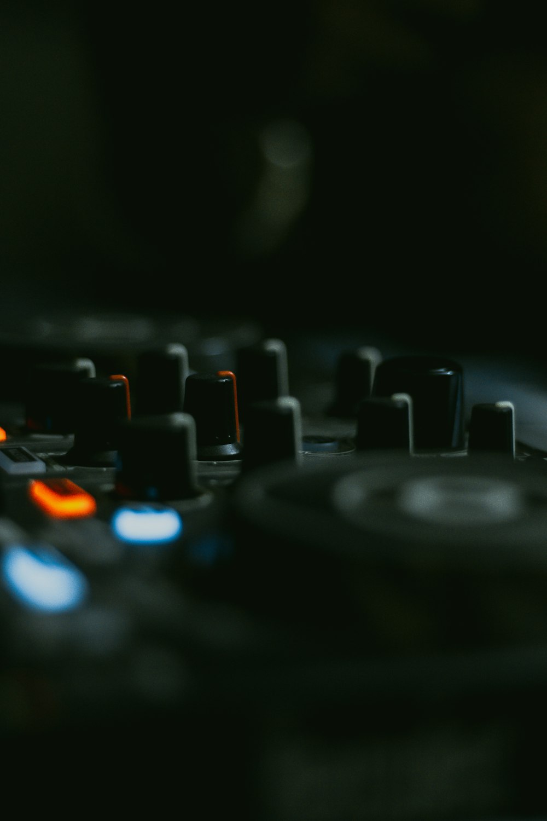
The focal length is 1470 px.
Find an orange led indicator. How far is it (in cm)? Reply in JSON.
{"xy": [236, 407], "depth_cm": 36.4}
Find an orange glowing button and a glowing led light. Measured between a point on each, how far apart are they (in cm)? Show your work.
Orange glowing button: pixel (62, 498), depth ~ 30.6 cm
Glowing led light: pixel (147, 524), depth ~ 29.4 cm
Offset across the image ~ 1.9 cm
Depth offset = 30.6 - 29.4 = 1.2 cm
Total distance = sqrt(offset across the image**2 + depth offset**2) = sqrt(1.9**2 + 1.2**2) = 2.2 cm
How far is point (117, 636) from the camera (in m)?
0.251
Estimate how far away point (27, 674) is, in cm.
24.1
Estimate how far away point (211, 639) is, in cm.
25.1
